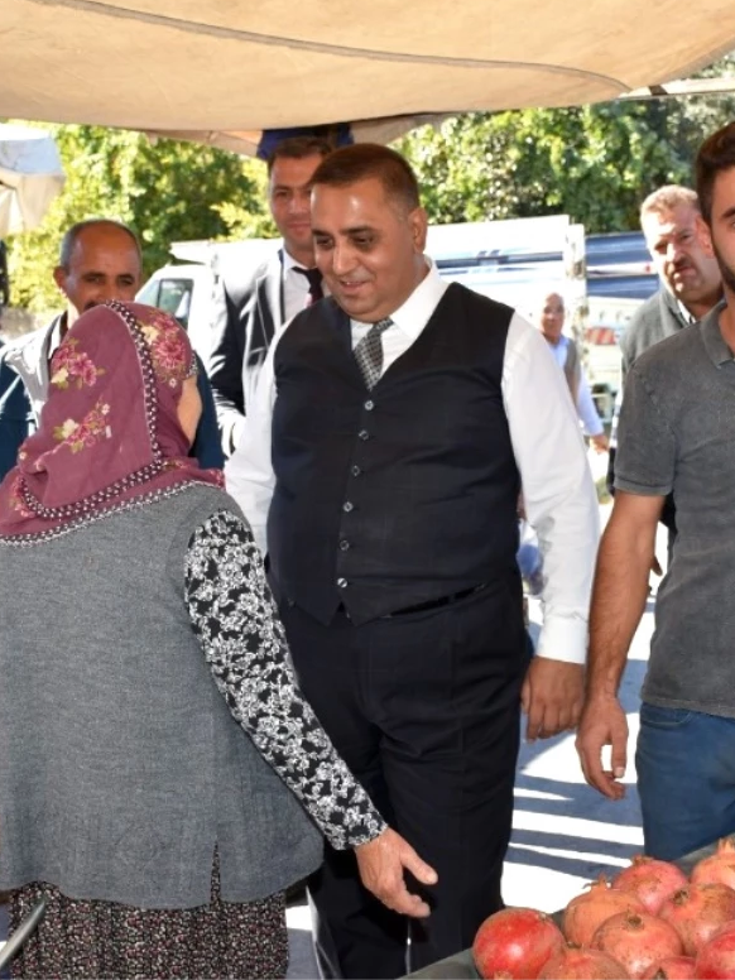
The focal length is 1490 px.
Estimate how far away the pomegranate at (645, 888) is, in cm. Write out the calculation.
Opposite edges: (638, 901), (674, 864)
Actual size: about 6.9 cm
Apparent size = sqrt((674 - 638)^2 + (901 - 864)^2) = 52 px
Distance = focal length * actual size / apparent size = 1490 * 6.9 / 52 = 197.7 cm
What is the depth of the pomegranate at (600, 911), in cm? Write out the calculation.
Opposite edges: (566, 939), (633, 894)
Actual size: about 10.5 cm
Apparent size = sqrt((633 - 566)^2 + (939 - 894)^2) = 81 px
Distance = focal length * actual size / apparent size = 1490 * 10.5 / 81 = 193.1 cm
